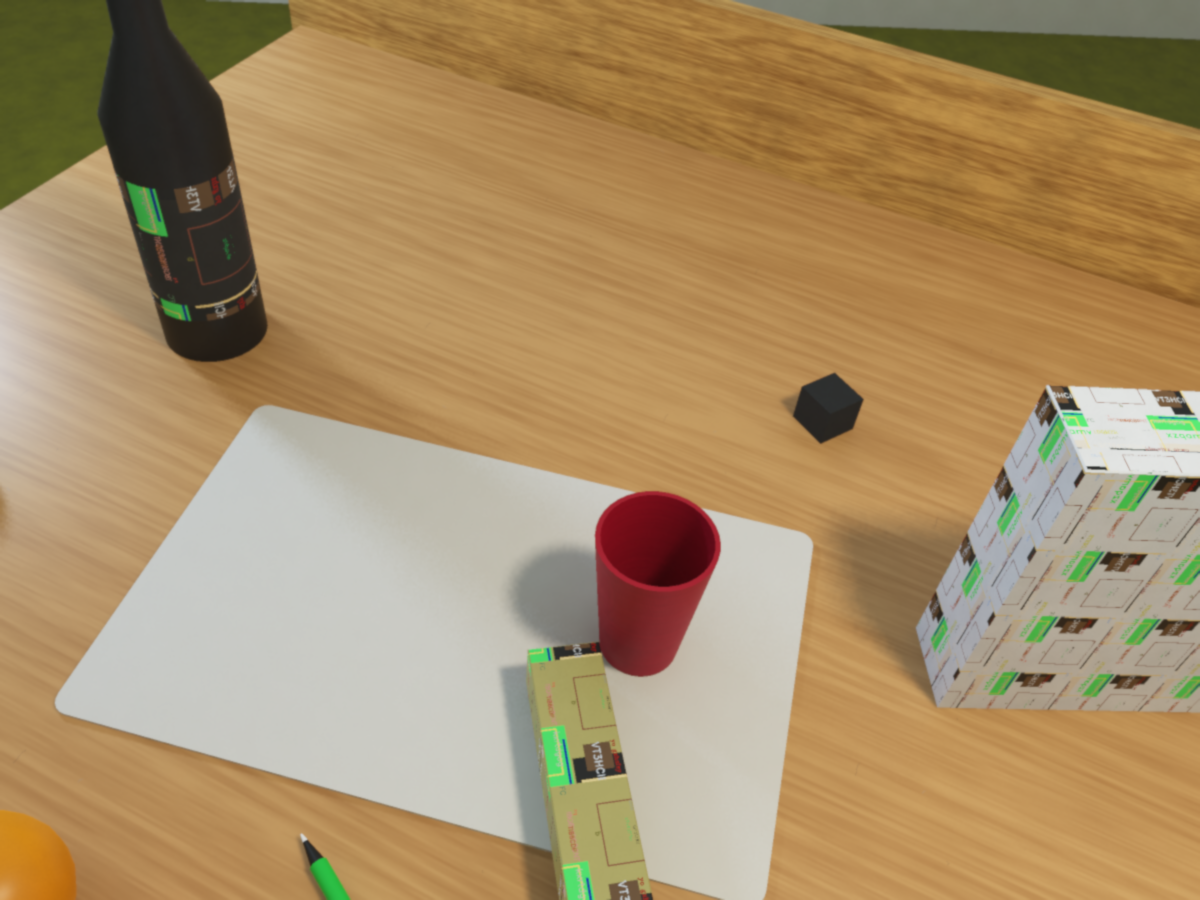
Input: Along the viewing direction, how far away is the block at 827,407? Answer in inches.
Output: 29.4 in
Input: The surface at 525,427 and the surface at 750,135: how much farther off is the second one? Answer in inches.
Output: 9.6 in
Input: Relative to the camera, is the cup at 651,556 farther off than the surface at 343,325? Yes or no?
Output: no
Input: What's the range from the camera to the surface at 120,111? Answer in inches.
Output: 25.1 in
Input: Which is farther out, the surface at 214,567 or the surface at 467,811?
Output: the surface at 214,567
Input: Does the surface at 1029,690 fall at a range of less than 43 in from the camera? Yes or no?
Output: yes
Input: I'm wondering how far the block at 827,407 is from the cup at 651,556. Answer in inches.
Output: 8.3 in
